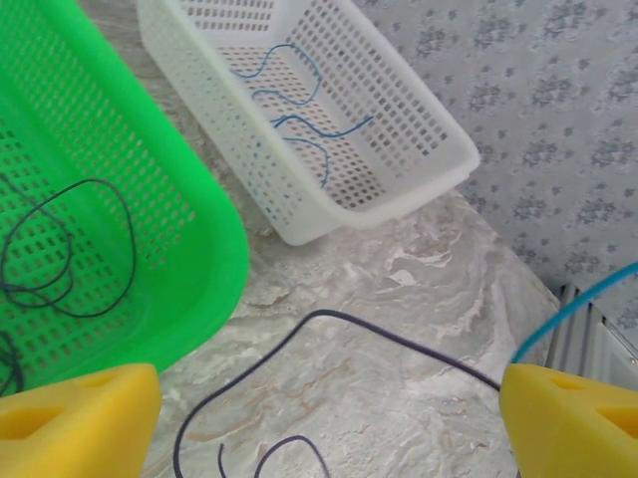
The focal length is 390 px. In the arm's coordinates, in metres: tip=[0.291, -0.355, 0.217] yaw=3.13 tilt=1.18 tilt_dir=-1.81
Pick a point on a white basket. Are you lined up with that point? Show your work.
White basket: at (419, 189)
Where the gripper would land if lowered vertically: below the picture
Gap right in the picture ≈ 0.133 m
Gap up in the picture ≈ 0.210 m
Picture right, in the arm's axes = (cos(yaw), sin(yaw)) = (cos(3.13), sin(3.13)) = (-1.000, 0.012)
Picture up, in the arm's axes = (-sin(yaw), cos(yaw)) = (-0.012, -1.000)
Move = gap right * picture right + gap up * picture up = 0.133 * (-1.000, 0.012) + 0.210 * (-0.012, -1.000) = (-0.136, -0.208) m
Target = tip + move = (0.291, -0.355) + (-0.136, -0.208) = (0.155, -0.563) m
Distance to move = sqrt((-0.136)^2 + (-0.208)^2) = 0.249 m
Lined up (within 0.02 m)? 0.249 >= 0.02, so no
